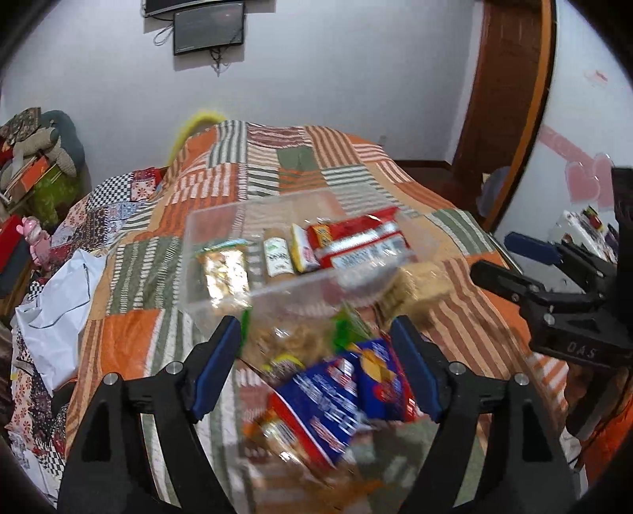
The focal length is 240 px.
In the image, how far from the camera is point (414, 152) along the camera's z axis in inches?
75.44

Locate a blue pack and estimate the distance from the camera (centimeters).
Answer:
(336,395), 13.2 centimeters

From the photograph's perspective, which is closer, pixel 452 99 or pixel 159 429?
pixel 159 429

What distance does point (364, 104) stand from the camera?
1.465 metres

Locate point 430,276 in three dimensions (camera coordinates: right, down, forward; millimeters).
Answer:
(105, 19, 209)

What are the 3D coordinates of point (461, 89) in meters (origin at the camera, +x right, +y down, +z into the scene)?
(1.279, -1.481, 1.499)

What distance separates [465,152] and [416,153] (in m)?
0.482

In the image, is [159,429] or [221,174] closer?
[159,429]

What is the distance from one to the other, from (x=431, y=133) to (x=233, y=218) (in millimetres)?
2140

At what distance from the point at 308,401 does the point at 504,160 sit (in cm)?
211.5

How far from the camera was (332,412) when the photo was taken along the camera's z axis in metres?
0.127

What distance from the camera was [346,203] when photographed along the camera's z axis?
35.1cm

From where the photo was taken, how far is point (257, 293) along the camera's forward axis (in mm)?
184

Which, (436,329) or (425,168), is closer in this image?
(436,329)

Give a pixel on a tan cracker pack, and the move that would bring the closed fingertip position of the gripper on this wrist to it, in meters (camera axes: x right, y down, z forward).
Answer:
(419,285), offset (0.090, -0.008, 0.070)

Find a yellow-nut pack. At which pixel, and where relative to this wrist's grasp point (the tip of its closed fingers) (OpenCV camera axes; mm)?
(225, 272), offset (-94, -17, 106)

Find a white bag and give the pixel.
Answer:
[59, 308]

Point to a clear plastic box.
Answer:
(213,225)

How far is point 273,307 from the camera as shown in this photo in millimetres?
196

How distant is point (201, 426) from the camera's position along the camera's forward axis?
15.6 centimetres

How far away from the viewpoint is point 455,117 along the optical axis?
172.3 cm

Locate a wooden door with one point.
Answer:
[510,99]

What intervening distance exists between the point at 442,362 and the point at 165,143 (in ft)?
5.437
